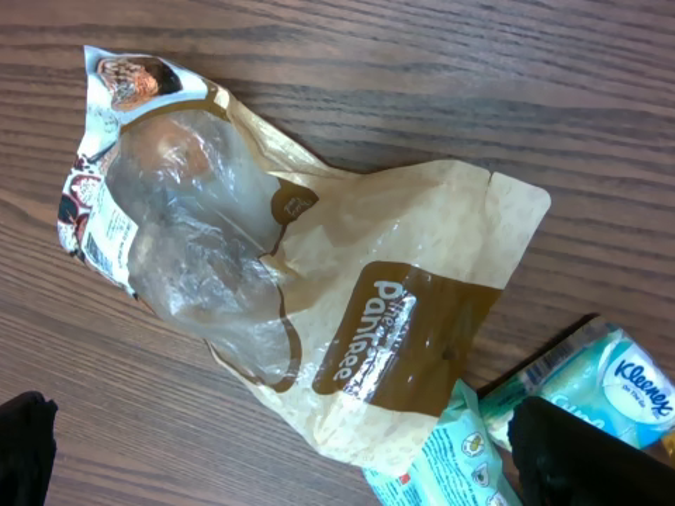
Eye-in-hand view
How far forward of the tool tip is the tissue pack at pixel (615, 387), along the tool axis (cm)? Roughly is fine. 8 centimetres
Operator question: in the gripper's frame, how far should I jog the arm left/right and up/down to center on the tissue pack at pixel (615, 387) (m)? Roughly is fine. right: 0.14 metres, down: 0.06 metres
